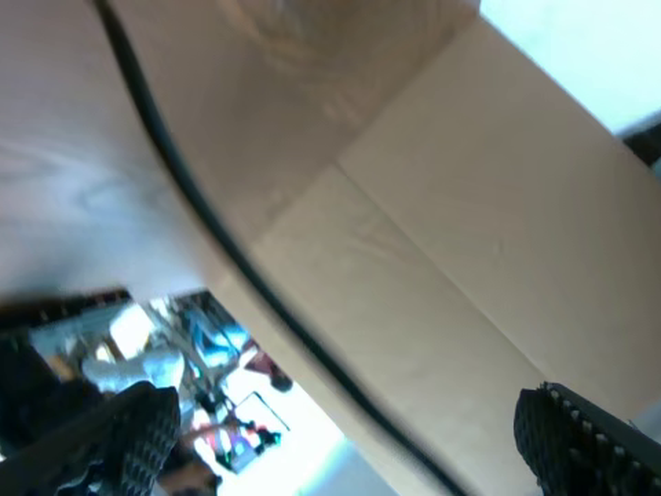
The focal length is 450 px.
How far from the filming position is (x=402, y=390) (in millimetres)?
948

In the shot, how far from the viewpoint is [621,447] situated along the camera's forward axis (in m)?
0.066

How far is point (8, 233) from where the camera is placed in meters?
0.394

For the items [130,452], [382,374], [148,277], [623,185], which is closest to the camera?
[130,452]

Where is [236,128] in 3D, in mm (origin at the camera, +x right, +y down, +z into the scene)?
(-112, -143, 542)

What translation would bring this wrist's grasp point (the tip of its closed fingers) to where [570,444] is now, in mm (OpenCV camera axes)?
(41, 2, -16)

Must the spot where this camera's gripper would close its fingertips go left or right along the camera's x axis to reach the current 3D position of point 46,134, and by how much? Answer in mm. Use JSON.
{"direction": "left", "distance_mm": 214}

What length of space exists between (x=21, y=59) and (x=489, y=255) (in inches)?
31.55

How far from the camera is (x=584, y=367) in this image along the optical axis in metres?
0.845

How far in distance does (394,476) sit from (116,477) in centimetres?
100.5

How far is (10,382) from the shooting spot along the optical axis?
0.449 metres

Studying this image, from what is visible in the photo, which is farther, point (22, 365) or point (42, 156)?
point (22, 365)

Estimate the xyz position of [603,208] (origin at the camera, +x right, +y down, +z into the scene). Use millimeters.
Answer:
(520, -75, 823)

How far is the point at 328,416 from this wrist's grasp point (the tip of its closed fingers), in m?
0.961

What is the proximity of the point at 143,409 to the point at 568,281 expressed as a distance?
90.7 centimetres

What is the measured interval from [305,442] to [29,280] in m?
3.216

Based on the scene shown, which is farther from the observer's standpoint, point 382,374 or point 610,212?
point 382,374

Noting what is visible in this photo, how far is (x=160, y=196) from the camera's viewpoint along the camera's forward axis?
1.756 feet

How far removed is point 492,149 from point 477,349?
15.90 inches

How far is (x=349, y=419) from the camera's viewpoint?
0.982m

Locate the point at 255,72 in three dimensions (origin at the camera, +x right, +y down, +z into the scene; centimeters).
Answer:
(-7.9, -18.5, 47.5)

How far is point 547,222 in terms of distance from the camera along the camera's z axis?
852mm

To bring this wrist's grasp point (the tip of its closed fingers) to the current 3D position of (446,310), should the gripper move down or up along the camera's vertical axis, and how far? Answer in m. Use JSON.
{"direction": "down", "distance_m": 0.096}

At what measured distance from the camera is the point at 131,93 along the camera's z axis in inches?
14.43

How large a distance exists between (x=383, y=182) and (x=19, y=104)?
2.317ft

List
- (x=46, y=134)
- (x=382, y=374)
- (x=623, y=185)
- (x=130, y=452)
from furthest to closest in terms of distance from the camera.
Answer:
(x=382, y=374) > (x=623, y=185) > (x=46, y=134) > (x=130, y=452)

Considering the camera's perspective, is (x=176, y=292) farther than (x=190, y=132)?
Yes
